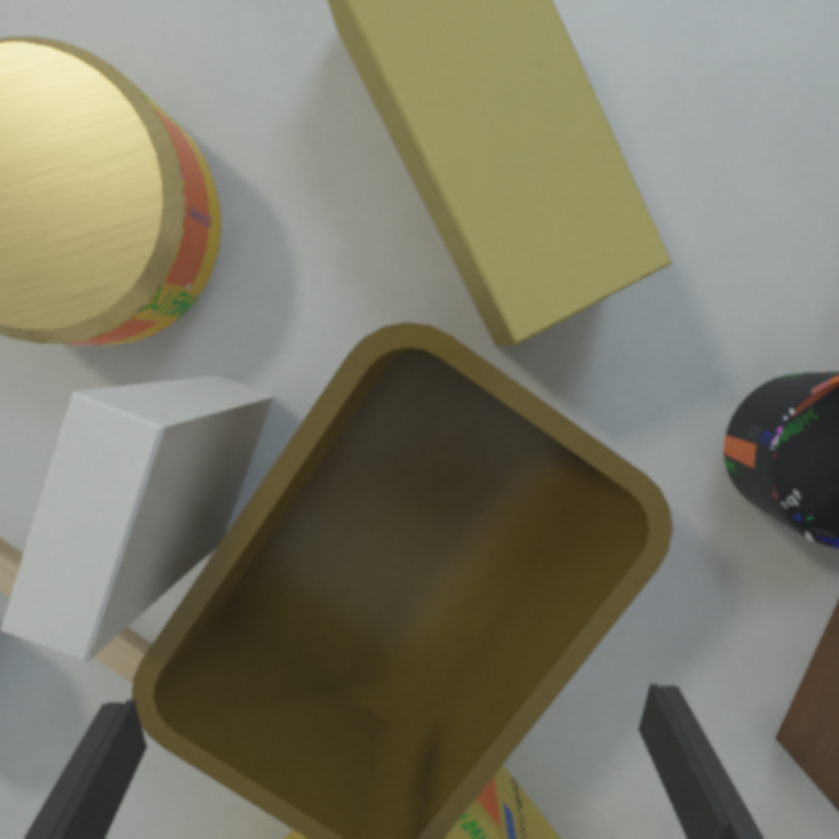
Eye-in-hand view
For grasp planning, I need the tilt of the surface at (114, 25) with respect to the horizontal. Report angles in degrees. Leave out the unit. 0
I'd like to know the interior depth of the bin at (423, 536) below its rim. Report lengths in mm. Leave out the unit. 53
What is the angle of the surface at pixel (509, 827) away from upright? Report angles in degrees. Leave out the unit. 0
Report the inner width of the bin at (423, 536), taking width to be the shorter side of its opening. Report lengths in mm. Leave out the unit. 84
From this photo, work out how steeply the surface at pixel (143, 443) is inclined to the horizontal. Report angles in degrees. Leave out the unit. 1
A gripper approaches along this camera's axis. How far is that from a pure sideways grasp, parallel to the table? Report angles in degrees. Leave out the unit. 82
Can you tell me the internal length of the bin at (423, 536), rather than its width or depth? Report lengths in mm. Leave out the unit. 123
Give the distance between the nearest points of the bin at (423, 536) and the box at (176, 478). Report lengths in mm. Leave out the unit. 7
